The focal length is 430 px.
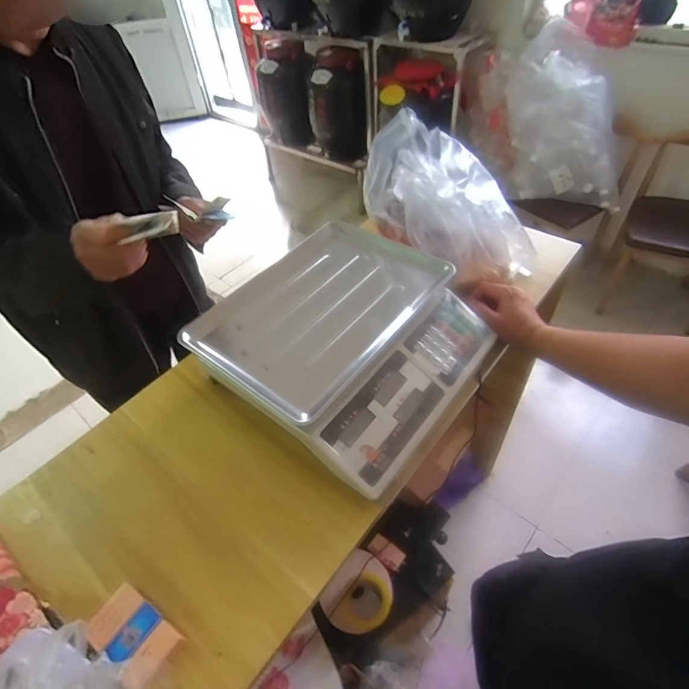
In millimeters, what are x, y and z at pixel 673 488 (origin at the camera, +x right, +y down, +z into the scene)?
(1132, 495, 1465)

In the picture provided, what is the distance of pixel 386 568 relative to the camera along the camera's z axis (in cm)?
107.1

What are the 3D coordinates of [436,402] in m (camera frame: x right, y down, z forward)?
(0.121, 0.076, 0.560)

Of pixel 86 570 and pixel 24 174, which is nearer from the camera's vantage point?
pixel 86 570

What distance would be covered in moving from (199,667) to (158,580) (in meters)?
0.10

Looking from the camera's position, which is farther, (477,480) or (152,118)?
(477,480)

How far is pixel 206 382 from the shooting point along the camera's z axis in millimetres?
648

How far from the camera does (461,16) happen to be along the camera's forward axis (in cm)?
194.8

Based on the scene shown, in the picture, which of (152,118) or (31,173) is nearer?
(31,173)

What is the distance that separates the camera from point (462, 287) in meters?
0.69

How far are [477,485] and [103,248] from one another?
1.35 m

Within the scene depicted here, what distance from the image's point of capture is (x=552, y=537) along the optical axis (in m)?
1.36

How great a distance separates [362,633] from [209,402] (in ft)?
2.43

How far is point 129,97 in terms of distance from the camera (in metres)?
0.79

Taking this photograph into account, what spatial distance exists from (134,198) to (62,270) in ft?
0.63

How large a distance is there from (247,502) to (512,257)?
0.55 m

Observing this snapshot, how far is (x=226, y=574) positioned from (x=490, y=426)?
999 millimetres

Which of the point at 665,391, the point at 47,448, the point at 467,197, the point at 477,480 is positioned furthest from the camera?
the point at 47,448

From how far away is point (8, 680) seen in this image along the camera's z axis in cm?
36.7

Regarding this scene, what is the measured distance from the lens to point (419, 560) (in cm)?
109.3

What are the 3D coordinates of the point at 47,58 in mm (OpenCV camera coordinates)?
(-440, -424, 630)

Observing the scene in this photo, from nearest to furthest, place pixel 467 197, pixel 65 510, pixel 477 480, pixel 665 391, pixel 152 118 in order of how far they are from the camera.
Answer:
pixel 665 391, pixel 65 510, pixel 467 197, pixel 152 118, pixel 477 480

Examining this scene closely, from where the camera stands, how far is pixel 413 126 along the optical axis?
0.61 metres
